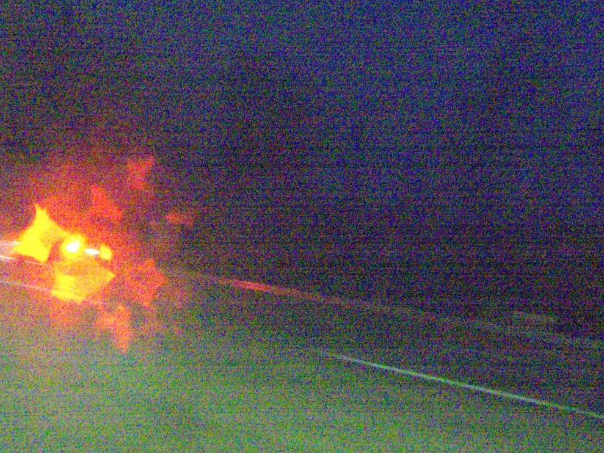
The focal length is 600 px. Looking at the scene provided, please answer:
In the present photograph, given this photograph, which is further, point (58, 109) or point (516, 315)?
point (58, 109)

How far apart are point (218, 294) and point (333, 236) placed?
11997 mm

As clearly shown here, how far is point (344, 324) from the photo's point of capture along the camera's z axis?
2001 cm

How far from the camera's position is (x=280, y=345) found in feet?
34.7

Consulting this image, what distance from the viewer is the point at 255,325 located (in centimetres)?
1413

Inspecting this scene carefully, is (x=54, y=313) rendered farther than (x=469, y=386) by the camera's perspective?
Yes

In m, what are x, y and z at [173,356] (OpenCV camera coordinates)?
(-1.79, 1.75, 8.46)

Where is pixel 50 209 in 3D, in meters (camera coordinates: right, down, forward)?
(-18.96, -1.16, 47.25)

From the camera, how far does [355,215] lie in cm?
6249

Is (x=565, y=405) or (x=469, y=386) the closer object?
(x=565, y=405)

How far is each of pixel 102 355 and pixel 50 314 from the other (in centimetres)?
321

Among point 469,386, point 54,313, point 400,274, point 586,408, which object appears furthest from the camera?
point 400,274

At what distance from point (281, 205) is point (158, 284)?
8819 mm

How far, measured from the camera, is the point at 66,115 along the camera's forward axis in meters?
47.2

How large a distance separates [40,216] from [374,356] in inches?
1686

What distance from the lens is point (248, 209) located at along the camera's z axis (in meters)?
43.4

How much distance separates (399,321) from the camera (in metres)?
23.0

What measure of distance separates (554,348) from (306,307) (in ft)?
34.1

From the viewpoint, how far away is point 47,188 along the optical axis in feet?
153

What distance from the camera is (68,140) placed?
4744cm

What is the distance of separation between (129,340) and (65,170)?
41515 millimetres

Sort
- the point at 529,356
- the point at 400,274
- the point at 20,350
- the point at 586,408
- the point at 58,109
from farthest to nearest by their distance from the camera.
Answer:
the point at 400,274
the point at 58,109
the point at 529,356
the point at 586,408
the point at 20,350

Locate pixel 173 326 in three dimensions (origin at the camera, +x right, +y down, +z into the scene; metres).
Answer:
(-2.34, 1.78, 11.13)
